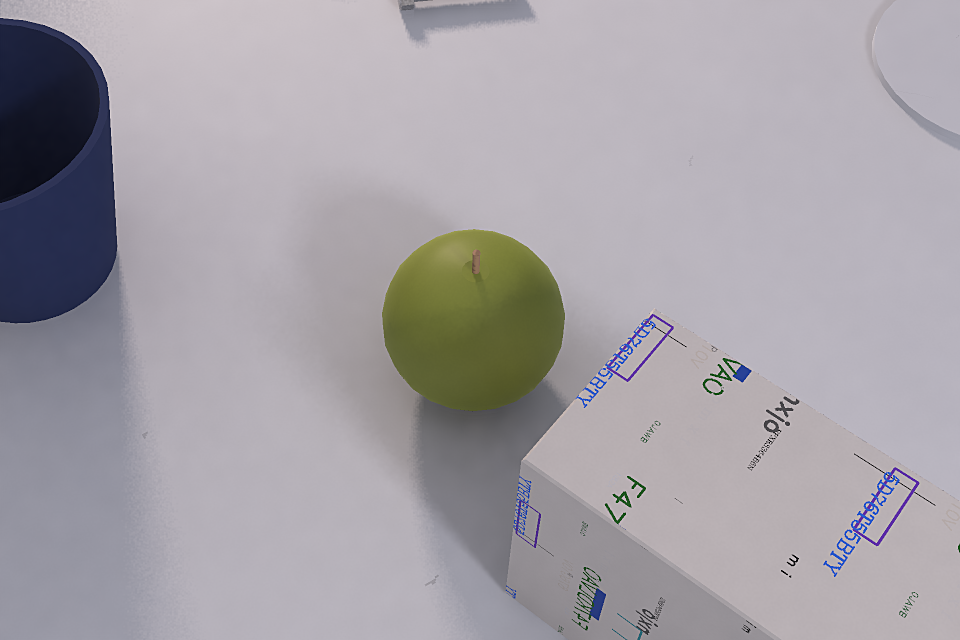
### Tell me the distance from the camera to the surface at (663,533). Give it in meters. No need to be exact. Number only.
0.33

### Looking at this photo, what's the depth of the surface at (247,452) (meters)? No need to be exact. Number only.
0.45

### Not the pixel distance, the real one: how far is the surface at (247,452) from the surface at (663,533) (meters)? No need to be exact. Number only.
0.17

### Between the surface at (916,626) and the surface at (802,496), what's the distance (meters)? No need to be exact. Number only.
0.04

